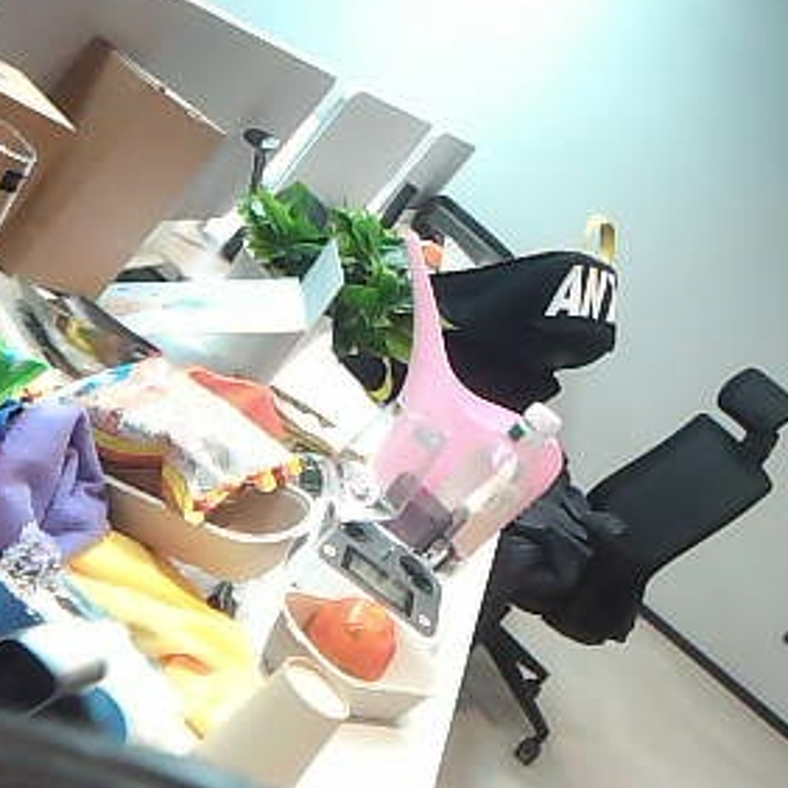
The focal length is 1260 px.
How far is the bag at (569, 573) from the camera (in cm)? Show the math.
Physical span ~ 32.9 cm
Edges: (545, 621), (602, 512)
Span in pixels = sqrt((602 - 545)**2 + (621 - 512)**2) = 123 px
Depth = focal length * physical span / span in pixels = 1260 * 32.9 / 123 = 337.0 cm
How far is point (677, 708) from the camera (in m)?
4.723
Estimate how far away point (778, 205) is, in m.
5.024
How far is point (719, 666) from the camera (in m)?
5.271
